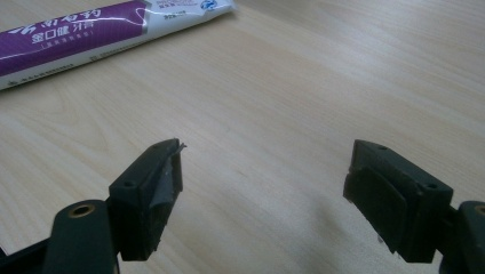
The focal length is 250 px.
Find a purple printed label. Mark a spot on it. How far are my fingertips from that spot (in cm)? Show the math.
Where the fingertips would meet: pixel (261, 151), depth ≈ 11.2 cm
Purple printed label: pixel (42, 42), depth ≈ 15.4 cm
Ahead = object depth − fingertip depth = 15.4 − 11.2 = 4.2 cm
Right of the fingertips ≈ -13.3 cm
Down from the fingertips ≈ -6.5 cm
Total distance = √(ahead² + right² + down²) = √(4.2² + (-13.3)² + (-6.5)²) = 15.4 cm
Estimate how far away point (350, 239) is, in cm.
11.4
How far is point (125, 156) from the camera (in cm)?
13.9
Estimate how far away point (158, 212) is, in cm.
7.1
